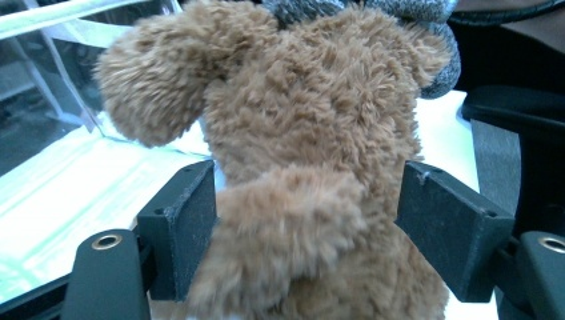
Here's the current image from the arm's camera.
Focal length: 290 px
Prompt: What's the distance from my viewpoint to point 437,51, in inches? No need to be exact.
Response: Approximately 7 inches.

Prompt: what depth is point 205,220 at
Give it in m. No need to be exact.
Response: The depth is 0.09 meters.

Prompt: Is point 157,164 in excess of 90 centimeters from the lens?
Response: No.

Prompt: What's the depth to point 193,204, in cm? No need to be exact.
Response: It's roughly 8 centimeters from the lens.

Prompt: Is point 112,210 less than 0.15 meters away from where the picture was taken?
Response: No.

